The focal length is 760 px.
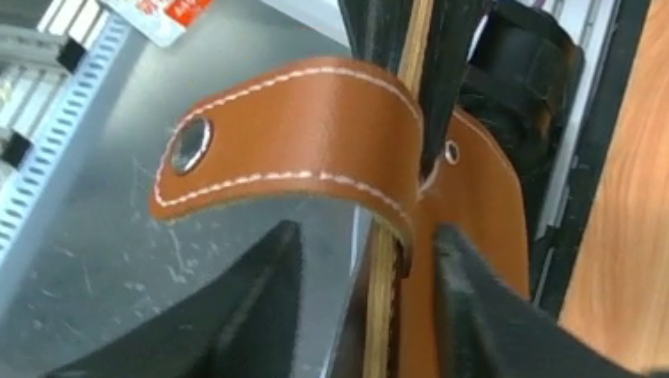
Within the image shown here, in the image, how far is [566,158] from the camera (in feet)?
1.824

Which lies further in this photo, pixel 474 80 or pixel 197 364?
pixel 474 80

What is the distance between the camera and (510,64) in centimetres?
44.7

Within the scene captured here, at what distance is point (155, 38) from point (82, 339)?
0.959ft

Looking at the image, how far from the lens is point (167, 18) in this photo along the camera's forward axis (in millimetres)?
759

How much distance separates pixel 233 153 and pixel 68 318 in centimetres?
59.1

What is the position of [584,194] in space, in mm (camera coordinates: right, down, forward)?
(182, 4, 544)

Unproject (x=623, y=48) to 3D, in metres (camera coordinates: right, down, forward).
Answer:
(0.230, -0.111, 0.584)

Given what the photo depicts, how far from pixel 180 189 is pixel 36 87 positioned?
739 millimetres

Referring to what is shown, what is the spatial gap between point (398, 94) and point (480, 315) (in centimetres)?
3.6

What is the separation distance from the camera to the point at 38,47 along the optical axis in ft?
2.590

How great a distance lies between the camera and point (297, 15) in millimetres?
461

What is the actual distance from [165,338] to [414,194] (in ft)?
0.133

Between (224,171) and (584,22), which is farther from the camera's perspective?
(584,22)

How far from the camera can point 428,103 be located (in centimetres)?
14.3

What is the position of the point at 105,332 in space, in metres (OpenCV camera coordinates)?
(-0.181, 0.114, 0.635)

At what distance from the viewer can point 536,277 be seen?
531 mm

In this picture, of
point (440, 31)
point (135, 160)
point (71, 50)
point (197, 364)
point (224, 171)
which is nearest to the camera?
point (197, 364)

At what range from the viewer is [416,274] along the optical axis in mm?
126

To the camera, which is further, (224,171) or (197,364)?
(224,171)

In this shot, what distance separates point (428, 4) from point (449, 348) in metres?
0.076

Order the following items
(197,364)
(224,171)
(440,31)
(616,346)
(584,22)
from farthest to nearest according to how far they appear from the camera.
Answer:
(584,22) > (616,346) > (440,31) > (224,171) > (197,364)

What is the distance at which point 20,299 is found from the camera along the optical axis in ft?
2.244
